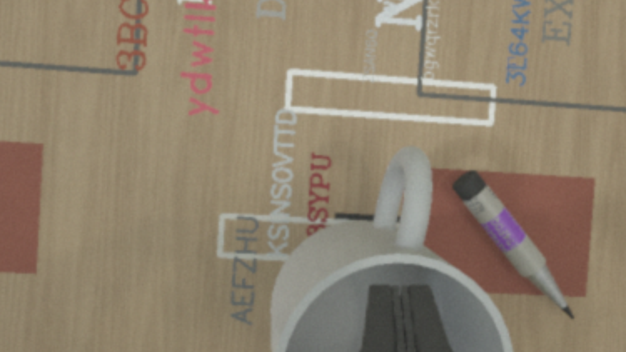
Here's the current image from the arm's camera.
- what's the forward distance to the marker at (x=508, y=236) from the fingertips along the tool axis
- 11.4 centimetres or so.
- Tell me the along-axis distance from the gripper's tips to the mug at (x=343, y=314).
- Roughly 9.9 centimetres ahead of the tips.
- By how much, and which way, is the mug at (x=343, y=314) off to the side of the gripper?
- It comes to 1.6 centimetres to the left.
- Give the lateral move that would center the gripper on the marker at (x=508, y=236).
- Roughly 5.9 centimetres to the right for the marker at (x=508, y=236).
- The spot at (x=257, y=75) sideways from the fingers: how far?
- Best guess: 5.6 centimetres to the left.
